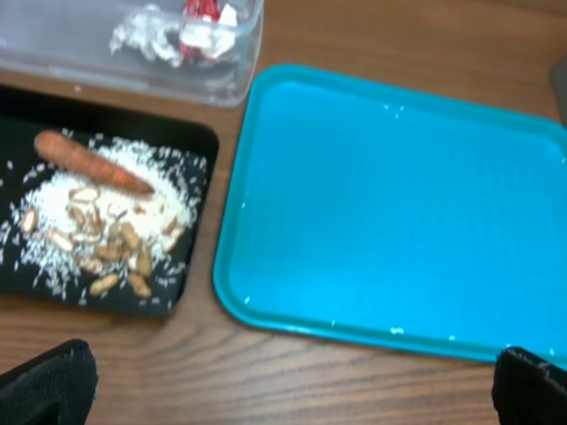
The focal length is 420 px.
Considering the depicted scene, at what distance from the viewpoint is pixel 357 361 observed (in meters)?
0.366

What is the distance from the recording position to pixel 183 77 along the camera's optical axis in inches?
18.19

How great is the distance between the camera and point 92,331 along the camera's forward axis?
0.346m

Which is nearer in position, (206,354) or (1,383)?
(1,383)

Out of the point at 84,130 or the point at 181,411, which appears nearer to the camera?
the point at 181,411

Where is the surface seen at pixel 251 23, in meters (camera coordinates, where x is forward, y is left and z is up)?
(0.385, 0.028, 0.173)

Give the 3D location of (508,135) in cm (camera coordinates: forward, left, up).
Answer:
(51.2, -28.2, 9.6)

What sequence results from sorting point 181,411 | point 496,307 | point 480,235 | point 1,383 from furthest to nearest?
1. point 480,235
2. point 496,307
3. point 181,411
4. point 1,383

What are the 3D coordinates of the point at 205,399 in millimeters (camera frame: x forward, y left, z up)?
(335, 62, -150)

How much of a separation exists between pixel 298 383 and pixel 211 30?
1.055 ft

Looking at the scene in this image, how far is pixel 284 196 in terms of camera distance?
16.84 inches

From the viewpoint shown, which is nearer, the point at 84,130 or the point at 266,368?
the point at 266,368

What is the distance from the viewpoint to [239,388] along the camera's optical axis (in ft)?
1.125

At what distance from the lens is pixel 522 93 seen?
555 millimetres

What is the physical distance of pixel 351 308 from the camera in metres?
0.385

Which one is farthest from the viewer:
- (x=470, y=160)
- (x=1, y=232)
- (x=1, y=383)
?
(x=470, y=160)

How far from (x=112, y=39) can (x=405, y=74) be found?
0.347m

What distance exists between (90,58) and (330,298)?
35.2cm

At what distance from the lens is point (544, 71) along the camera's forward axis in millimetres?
582

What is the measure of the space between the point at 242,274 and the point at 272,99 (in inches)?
8.34

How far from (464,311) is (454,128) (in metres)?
0.227

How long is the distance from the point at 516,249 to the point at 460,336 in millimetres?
126

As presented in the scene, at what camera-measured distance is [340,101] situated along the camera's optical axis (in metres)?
0.496
